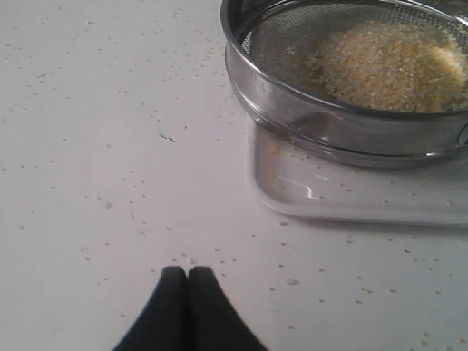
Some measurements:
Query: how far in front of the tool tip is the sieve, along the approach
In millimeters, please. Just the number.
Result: 293
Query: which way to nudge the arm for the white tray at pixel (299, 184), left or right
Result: right
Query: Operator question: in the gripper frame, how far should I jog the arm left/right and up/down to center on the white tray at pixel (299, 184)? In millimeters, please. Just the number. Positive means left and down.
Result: (-74, 29)
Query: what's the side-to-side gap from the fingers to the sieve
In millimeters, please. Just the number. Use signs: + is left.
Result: -77
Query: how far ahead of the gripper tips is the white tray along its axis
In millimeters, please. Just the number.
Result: 162
